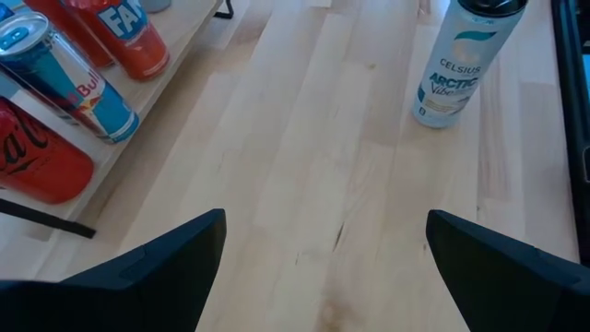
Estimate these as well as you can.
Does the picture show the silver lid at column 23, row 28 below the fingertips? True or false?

False

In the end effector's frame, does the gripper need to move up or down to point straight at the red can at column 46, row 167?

Down

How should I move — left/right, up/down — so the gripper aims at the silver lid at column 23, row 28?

24.2 cm left and 8.2 cm up

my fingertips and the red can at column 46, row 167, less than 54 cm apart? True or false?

True

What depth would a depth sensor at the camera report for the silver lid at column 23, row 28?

24.9 cm

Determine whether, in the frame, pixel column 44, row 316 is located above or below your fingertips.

Below

